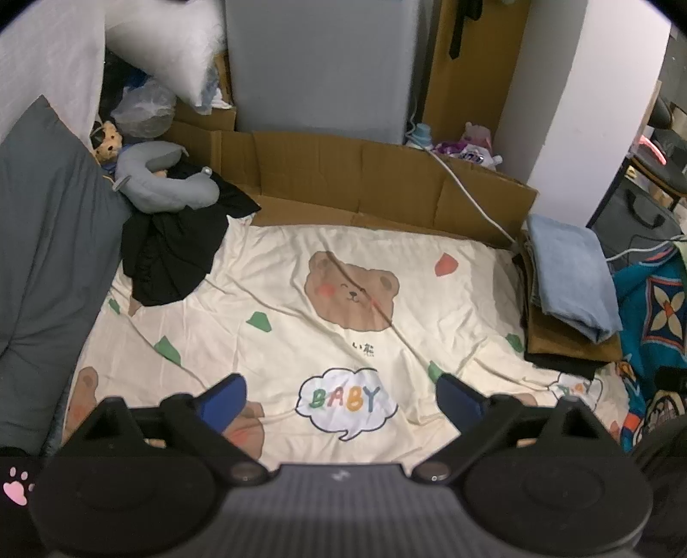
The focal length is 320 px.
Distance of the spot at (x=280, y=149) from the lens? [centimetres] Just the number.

76.6

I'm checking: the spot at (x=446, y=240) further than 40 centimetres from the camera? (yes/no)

yes

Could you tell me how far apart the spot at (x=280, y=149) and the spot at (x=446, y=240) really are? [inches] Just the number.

19.8

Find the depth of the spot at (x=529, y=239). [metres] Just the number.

0.638

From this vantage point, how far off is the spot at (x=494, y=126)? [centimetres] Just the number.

83.4

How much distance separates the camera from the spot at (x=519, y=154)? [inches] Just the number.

26.8

